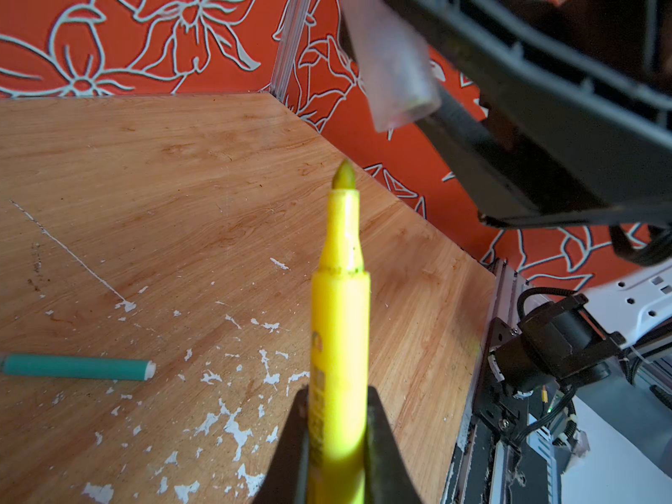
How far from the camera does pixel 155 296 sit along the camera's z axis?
29.6cm

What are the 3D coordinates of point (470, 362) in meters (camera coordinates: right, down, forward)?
(0.195, 0.150, 0.421)

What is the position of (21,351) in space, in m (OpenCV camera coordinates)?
(-0.254, 0.075, 0.226)

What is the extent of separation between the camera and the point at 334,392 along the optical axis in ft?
0.225

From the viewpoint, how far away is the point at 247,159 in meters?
0.515

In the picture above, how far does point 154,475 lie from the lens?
215 mm

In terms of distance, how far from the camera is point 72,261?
282 mm

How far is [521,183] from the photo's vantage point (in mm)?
81

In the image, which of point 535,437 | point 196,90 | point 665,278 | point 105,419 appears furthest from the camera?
point 196,90

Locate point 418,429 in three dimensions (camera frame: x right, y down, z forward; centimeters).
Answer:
(9.2, 18.5, 32.5)

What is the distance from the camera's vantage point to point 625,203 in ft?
0.221

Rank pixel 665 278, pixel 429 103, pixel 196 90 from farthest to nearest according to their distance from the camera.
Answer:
pixel 196 90, pixel 665 278, pixel 429 103

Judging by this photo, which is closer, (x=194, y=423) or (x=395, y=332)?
(x=194, y=423)

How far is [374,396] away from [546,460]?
1.419 ft

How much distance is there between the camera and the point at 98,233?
1.021 feet

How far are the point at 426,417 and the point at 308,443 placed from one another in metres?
0.320

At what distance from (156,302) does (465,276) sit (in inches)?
20.29

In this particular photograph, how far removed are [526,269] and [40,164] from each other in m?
0.879

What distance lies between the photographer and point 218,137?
20.52 inches

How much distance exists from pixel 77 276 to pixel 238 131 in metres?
0.385

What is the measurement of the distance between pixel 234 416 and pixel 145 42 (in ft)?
1.964

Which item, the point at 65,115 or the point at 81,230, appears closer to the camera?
the point at 81,230

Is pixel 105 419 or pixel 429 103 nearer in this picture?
pixel 429 103
